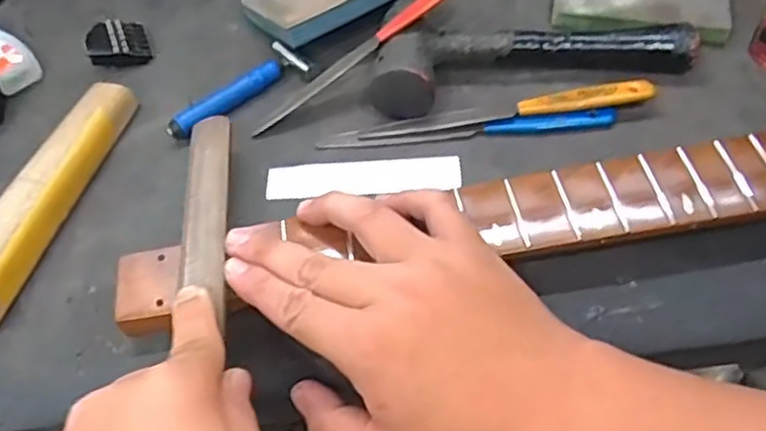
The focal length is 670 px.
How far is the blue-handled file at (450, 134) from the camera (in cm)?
43.1
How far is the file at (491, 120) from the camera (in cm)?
42.9
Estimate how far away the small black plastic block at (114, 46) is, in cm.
49.4
